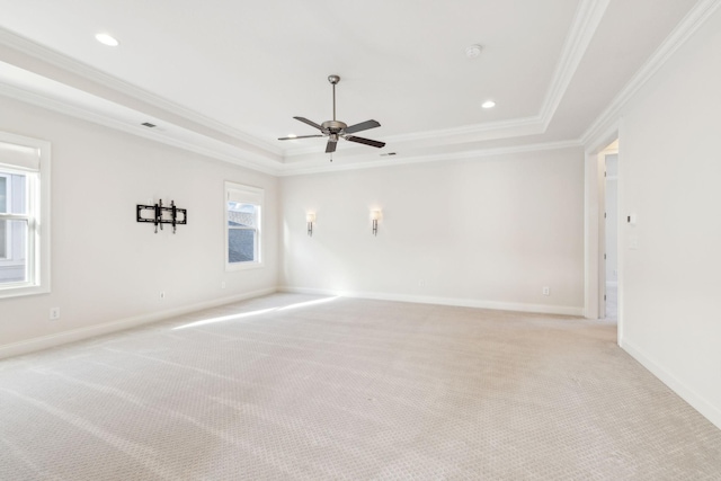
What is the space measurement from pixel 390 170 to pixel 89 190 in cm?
470

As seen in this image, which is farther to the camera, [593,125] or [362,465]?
[593,125]

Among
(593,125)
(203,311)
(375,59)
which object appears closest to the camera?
(375,59)

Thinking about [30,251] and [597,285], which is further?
[597,285]

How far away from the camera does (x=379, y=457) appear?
179 centimetres

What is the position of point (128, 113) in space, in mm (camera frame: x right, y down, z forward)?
(-2853, -1569, 3857)

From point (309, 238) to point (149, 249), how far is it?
122 inches

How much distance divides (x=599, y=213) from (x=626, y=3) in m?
3.49

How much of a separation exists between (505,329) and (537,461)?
270 cm

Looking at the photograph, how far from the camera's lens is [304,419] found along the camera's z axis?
216 centimetres

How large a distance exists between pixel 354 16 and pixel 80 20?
2.21 m

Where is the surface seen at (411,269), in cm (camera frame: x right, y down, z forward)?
(100, 57, 614)

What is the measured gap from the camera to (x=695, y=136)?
229 cm

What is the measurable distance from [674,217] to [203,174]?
20.1ft

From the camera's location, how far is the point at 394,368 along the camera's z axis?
3.02 meters

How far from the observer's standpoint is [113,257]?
421 cm

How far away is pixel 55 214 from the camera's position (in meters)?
3.64

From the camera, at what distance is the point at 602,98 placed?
11.3 feet

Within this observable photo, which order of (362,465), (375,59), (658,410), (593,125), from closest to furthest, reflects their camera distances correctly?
(362,465)
(658,410)
(375,59)
(593,125)

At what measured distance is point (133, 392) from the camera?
2566 millimetres

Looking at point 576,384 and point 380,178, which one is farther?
point 380,178

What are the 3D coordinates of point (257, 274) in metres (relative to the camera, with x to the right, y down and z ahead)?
(-2.22, 0.73, 6.74)

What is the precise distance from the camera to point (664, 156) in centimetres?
269
